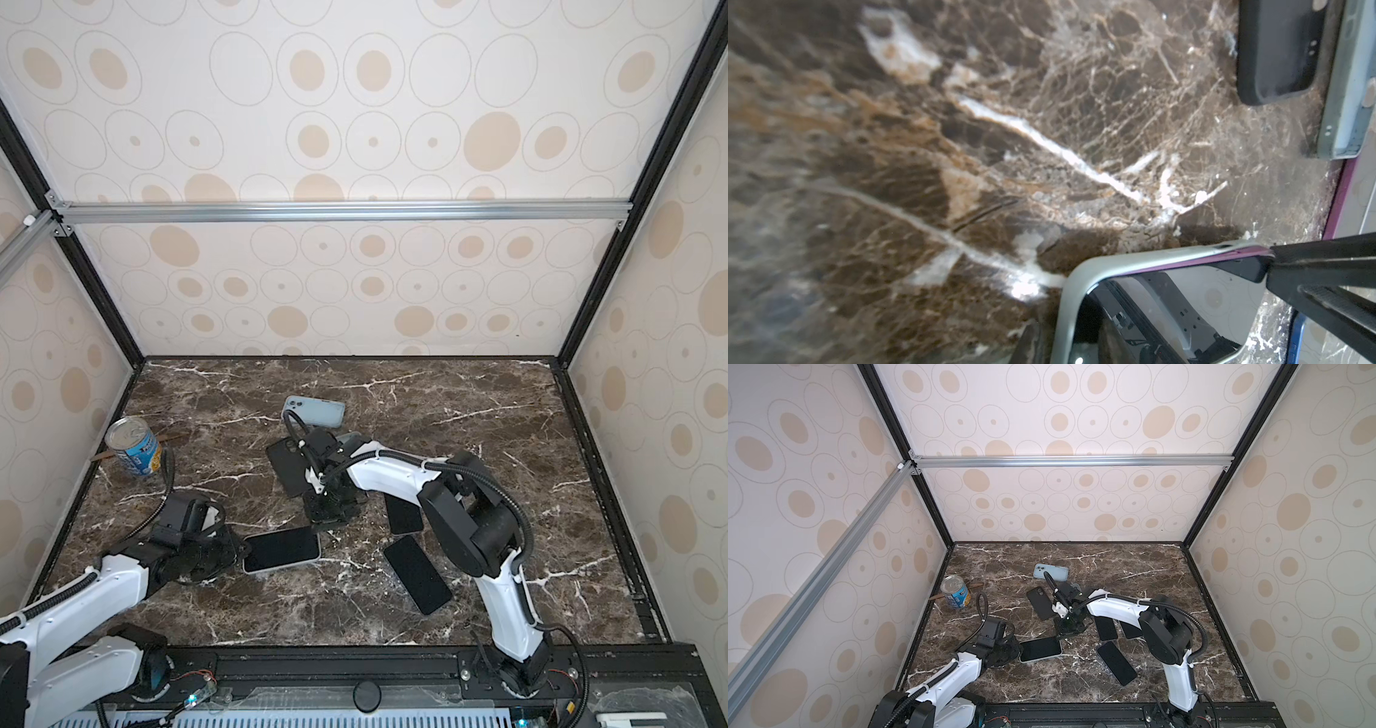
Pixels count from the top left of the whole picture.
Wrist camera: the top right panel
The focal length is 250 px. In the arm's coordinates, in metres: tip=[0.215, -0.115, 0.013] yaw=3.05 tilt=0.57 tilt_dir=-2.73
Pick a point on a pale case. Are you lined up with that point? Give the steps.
Pale case: at (1062, 319)
Where the gripper would land: (1067, 339)
Offset right in the picture ≈ -0.002 m
Offset up in the picture ≈ 0.008 m
Picture right, in the arm's axes = (cos(yaw), sin(yaw)) = (cos(3.05), sin(3.05)) = (-0.996, 0.091)
Picture up, in the arm's axes = (-sin(yaw), cos(yaw)) = (-0.091, -0.996)
Move = offset right * picture right + offset up * picture up = -0.002 * (-0.996, 0.091) + 0.008 * (-0.091, -0.996) = (0.001, -0.008) m
New position = tip + move = (0.215, -0.115) + (0.001, -0.008) = (0.216, -0.123) m
Distance to move = sqrt(0.001^2 + (-0.008)^2) = 0.008 m
Lined up (within 0.02 m)? 0.008 < 0.02, so yes
